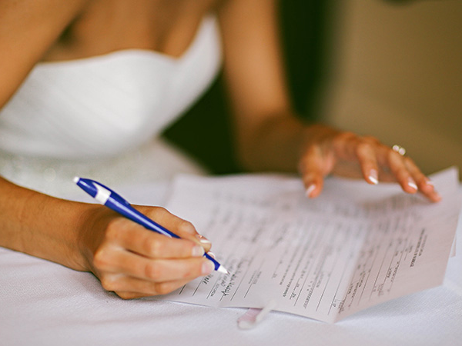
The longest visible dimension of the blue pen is 13 centimeters.
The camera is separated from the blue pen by 52 centimeters.
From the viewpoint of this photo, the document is 65 centimeters away.
